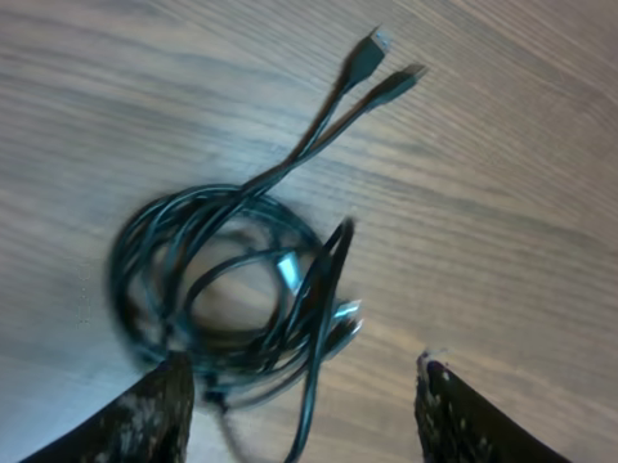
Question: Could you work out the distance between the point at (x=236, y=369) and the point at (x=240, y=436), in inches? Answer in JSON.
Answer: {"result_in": 2}

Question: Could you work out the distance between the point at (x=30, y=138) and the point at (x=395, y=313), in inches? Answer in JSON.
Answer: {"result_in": 9}

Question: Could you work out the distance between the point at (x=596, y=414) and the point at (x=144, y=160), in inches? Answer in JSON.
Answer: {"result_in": 16}

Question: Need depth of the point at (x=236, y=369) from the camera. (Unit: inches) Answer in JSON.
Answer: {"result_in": 10}

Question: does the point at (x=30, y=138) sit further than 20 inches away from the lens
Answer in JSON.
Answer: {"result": false}

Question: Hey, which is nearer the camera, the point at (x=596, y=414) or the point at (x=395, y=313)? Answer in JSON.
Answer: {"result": "point at (x=395, y=313)"}

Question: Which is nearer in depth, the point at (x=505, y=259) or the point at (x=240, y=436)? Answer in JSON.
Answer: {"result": "point at (x=240, y=436)"}

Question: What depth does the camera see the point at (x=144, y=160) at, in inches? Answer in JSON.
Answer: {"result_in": 9}

